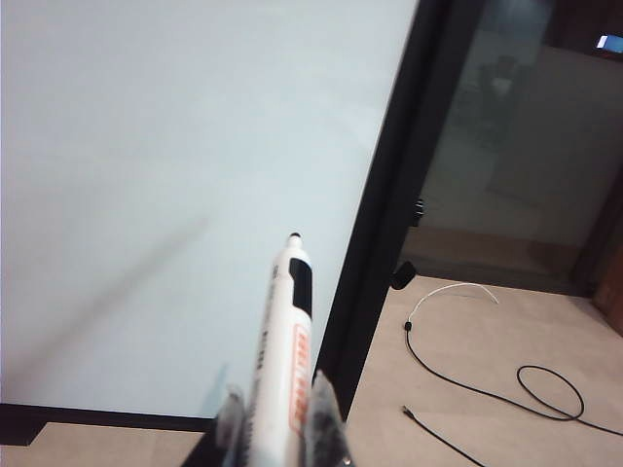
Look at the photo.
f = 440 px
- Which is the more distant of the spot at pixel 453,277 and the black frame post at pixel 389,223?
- the spot at pixel 453,277
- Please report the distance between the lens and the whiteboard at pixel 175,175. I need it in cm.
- roughly 29.2 centimeters
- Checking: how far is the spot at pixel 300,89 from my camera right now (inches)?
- roughly 10.9 inches
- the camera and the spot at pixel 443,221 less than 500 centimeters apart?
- yes
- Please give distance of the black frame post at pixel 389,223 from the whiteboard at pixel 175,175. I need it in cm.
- roughly 14.9 centimeters
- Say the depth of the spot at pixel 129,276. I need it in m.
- roughly 0.321 meters
